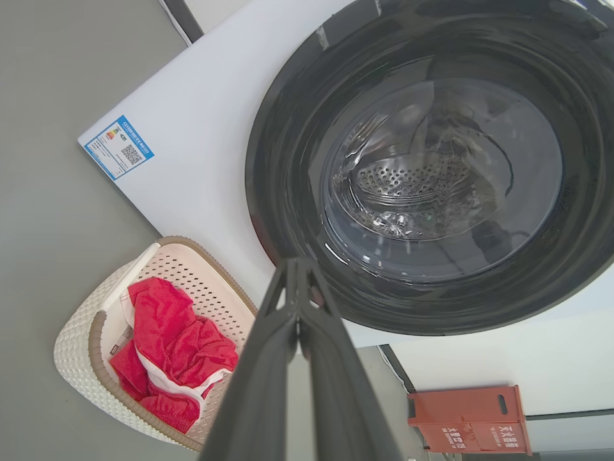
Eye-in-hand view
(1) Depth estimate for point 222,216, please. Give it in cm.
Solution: 56.0 cm.
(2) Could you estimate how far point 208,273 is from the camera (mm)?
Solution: 542 mm.
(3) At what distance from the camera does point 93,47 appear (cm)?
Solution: 62.5 cm.
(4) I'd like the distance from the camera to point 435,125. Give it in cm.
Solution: 43.1 cm.
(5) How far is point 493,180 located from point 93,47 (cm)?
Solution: 77.6 cm.
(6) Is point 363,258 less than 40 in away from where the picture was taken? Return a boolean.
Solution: True
